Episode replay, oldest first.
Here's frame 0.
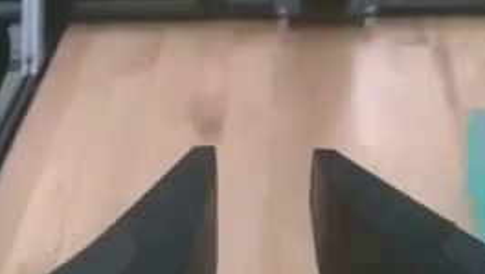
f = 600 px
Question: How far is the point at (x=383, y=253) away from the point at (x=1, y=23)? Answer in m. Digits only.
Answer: 0.830

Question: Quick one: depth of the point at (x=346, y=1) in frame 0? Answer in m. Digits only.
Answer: 0.745

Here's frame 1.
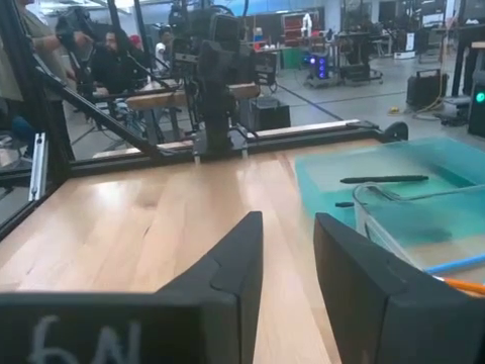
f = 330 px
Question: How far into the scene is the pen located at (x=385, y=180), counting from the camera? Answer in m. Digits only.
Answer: 0.524

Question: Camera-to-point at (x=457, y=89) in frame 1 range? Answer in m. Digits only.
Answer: 3.860

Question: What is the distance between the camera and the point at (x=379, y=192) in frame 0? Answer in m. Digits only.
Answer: 0.089

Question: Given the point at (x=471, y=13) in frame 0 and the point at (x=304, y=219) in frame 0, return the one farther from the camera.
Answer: point at (x=471, y=13) in frame 0

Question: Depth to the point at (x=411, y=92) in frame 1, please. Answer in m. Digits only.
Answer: 4.265

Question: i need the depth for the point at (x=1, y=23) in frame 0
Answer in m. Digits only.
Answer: 0.804

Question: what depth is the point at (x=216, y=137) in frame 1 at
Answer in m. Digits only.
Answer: 0.735

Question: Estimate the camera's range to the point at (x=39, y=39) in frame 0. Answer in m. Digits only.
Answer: 0.738

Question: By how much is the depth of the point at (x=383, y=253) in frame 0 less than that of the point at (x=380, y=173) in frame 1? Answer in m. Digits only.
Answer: 0.466

